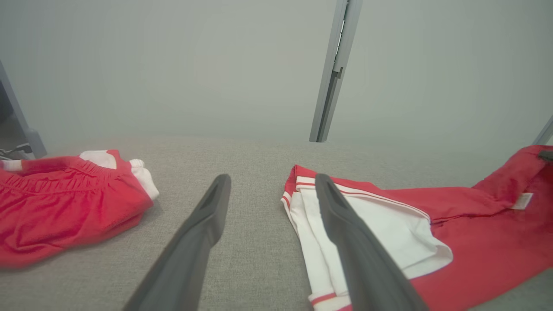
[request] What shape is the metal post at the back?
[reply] Long, narrow and straight
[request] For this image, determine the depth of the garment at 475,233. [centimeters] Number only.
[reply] 25
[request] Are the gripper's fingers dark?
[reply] Yes, both gripper fingers are dark.
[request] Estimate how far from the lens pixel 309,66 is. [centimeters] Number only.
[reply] 65
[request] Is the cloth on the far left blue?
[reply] No, the cloth on the far left is red with some white.
